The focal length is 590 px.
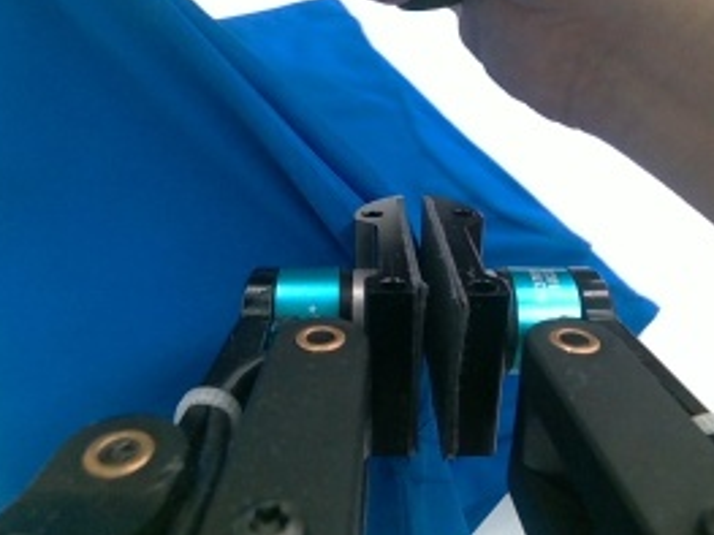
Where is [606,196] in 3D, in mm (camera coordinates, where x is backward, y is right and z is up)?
(-291, 125, 35)

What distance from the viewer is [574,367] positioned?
7.1cm

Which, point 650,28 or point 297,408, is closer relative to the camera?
point 297,408

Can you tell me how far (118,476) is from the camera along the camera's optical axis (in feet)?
0.184

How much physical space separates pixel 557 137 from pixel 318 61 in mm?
135

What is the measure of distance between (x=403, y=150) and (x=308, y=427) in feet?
0.671

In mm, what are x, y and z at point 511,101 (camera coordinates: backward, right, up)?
(-317, 84, 90)

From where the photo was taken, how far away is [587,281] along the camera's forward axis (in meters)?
0.092

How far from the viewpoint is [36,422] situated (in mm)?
137

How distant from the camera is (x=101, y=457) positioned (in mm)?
58

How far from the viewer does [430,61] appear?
31.7 cm

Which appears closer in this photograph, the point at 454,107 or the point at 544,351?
the point at 544,351

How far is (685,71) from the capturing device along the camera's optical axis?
104 mm

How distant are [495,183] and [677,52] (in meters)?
0.157

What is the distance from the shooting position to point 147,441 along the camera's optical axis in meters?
0.060

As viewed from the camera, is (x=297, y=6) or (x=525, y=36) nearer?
(x=525, y=36)

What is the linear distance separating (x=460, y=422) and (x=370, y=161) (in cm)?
16.4
